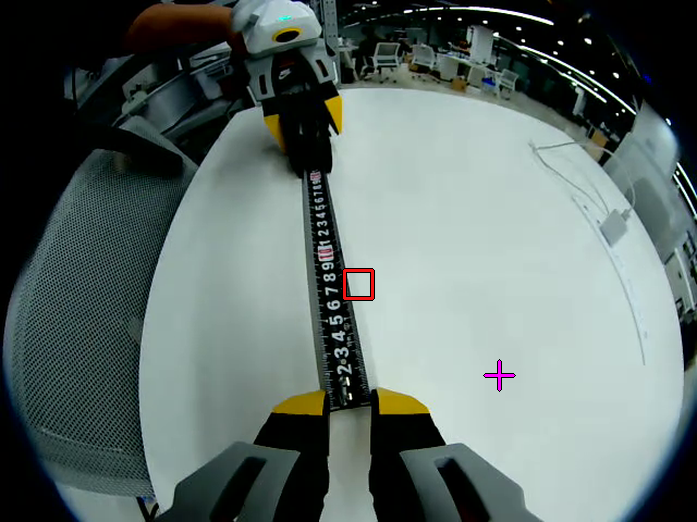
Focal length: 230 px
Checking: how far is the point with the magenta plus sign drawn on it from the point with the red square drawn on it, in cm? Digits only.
11.5
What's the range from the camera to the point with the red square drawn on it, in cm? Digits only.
15.5
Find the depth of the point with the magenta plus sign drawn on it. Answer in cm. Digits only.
11.8
